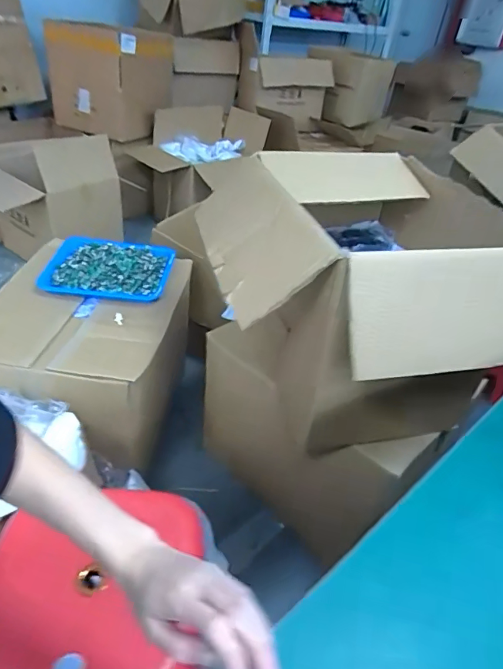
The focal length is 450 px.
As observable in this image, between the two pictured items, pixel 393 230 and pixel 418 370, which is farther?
pixel 393 230

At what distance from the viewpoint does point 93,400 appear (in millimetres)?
1011

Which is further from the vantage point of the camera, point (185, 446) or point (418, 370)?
point (185, 446)

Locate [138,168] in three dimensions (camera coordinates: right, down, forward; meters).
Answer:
(-0.603, -0.888, 2.378)

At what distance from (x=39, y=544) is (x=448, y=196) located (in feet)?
3.354

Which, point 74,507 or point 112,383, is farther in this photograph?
point 112,383

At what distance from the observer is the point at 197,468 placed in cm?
133.1

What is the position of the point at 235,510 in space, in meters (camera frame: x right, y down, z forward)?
(-0.045, 0.499, 1.261)

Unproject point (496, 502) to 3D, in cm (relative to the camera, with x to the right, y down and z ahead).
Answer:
(25.3, 17.3, 46.0)

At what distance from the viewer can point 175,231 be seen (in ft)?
5.112

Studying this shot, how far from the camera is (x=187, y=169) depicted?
2293mm

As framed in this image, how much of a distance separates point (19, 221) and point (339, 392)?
1940 millimetres

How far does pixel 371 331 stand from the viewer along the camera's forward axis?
25.78 inches

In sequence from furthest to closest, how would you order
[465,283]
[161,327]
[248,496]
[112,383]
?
[248,496], [161,327], [112,383], [465,283]

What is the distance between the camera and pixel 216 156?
2.563m

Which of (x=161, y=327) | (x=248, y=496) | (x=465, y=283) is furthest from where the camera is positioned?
(x=248, y=496)

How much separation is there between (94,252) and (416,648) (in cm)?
119.0

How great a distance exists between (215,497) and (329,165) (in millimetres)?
944

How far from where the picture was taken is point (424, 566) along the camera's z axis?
1.353 ft

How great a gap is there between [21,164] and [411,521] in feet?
6.810

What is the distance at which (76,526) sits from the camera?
40.9 centimetres

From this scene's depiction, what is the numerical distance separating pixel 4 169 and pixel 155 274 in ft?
3.735

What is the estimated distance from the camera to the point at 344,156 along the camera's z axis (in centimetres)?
100.3
